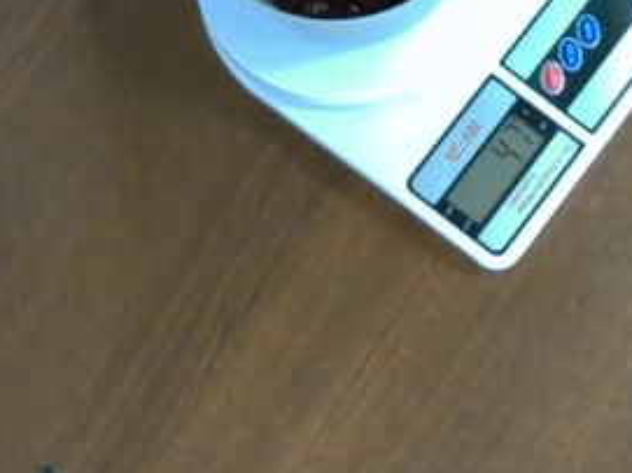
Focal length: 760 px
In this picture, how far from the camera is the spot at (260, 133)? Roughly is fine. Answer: Maybe 39 cm.
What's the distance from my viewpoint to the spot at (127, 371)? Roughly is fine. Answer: 39 cm, roughly.
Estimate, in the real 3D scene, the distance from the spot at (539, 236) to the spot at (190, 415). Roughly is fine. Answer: Somewhere around 19 cm.
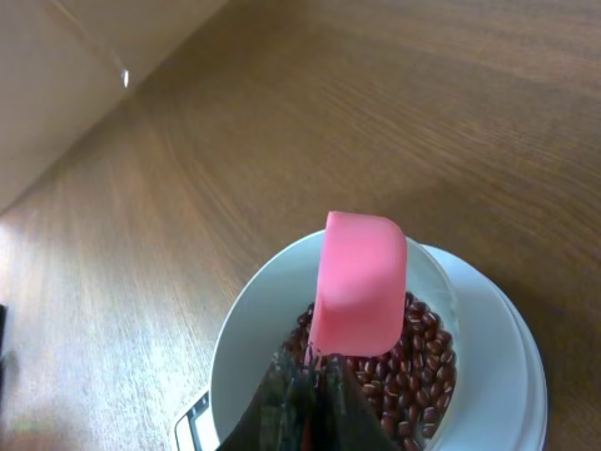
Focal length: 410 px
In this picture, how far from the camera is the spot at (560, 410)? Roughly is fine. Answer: Maybe 18 cm.
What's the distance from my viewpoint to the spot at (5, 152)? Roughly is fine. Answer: 81 cm, roughly.
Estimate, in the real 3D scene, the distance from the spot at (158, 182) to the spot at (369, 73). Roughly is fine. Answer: Somewhere around 31 cm.
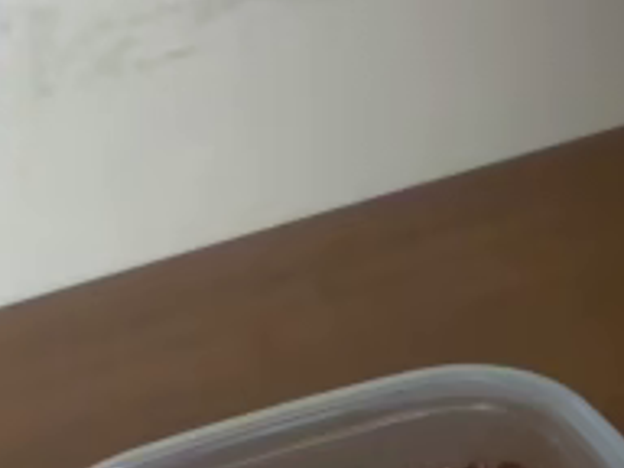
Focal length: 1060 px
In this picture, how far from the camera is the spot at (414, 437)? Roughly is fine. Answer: Maybe 32 cm.
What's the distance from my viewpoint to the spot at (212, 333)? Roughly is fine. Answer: 53 cm, roughly.
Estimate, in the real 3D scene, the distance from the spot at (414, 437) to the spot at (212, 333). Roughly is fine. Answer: Somewhere around 23 cm.
